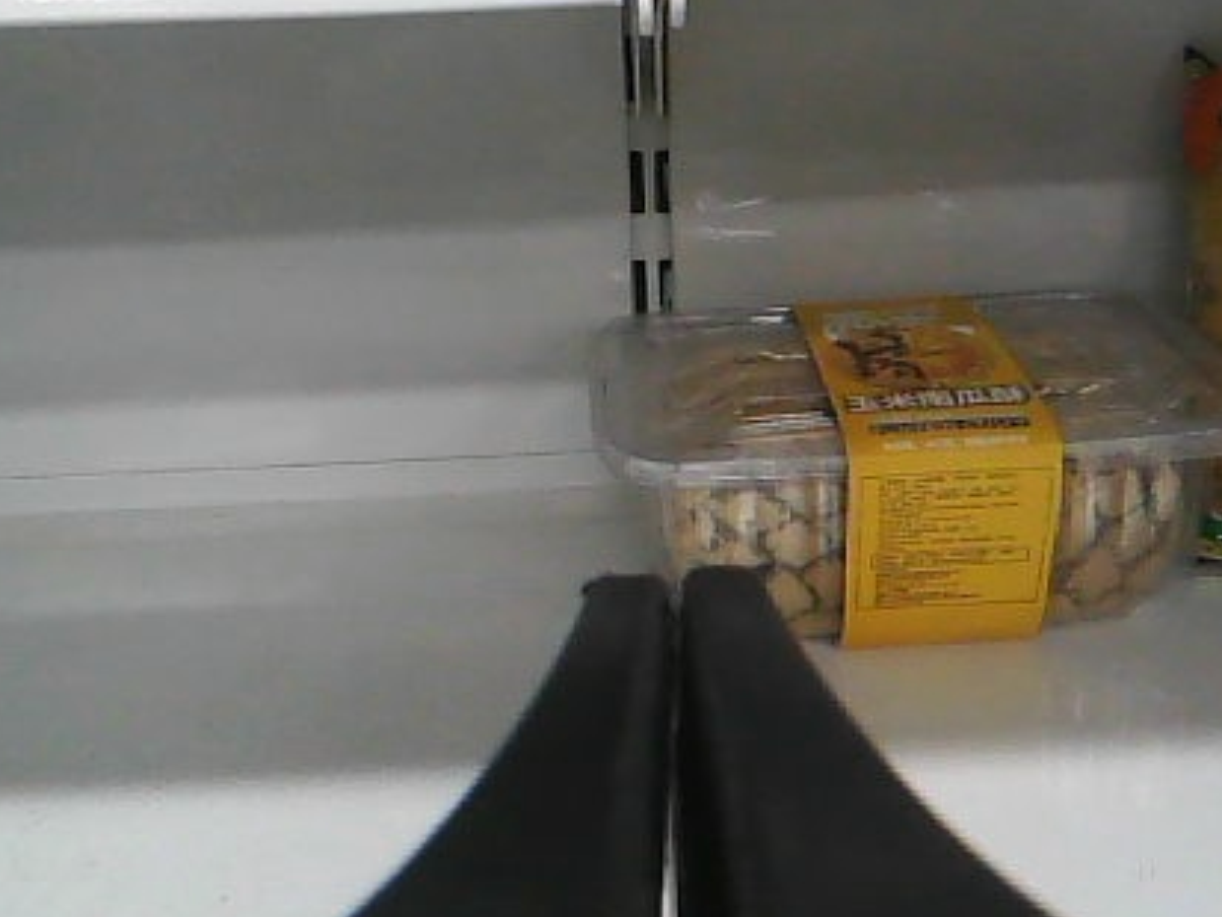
The yellow label seen at (954,448) is approximately 7.1 centimeters in width.
From the look of it, the yellow label seen at (954,448) is 48.9 centimeters from the camera.
